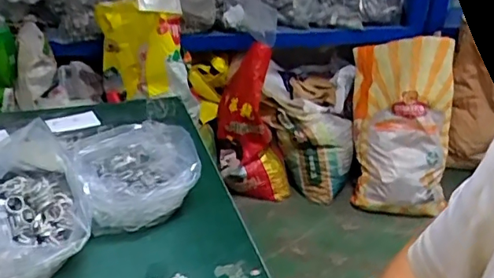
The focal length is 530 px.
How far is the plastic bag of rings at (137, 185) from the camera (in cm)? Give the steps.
Edge pixels: (84, 189), (200, 160)
Physical size ~ 14.7 cm
Size in pixels = sqrt((200 - 84)**2 + (189 - 160)**2) = 120 px
Distance = focal length * physical size / size in pixels = 530 * 14.7 / 120 = 64.9 cm
